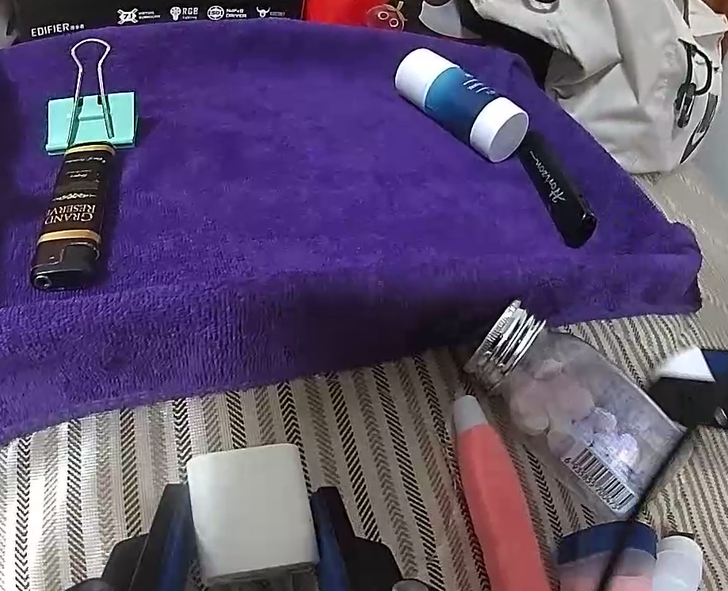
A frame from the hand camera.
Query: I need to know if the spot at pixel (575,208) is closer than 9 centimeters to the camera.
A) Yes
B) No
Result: B
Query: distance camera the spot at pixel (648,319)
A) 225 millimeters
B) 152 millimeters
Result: A
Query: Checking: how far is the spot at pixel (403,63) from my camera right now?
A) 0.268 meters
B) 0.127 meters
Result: A
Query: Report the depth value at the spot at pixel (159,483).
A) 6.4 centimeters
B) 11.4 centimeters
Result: B
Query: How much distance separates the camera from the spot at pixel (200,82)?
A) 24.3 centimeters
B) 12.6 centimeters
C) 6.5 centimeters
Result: A
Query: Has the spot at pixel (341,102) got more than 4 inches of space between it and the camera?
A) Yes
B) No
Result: A
